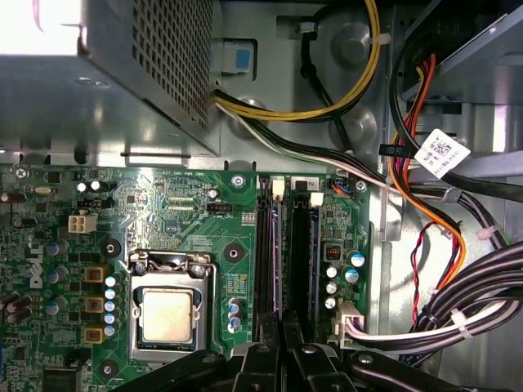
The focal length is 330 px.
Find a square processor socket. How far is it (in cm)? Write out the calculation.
Position in the image: (166, 320)
Endpoints: (166, 288), (166, 343)
Size in the image = 343 - 288 = 55 px
True size: about 3.3 cm
Distance = focal length * true size / size in the image = 330 * 3.3 / 55 = 19.8 cm
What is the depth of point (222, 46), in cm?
19.8
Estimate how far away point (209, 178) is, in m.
0.194
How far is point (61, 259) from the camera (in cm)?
19.6
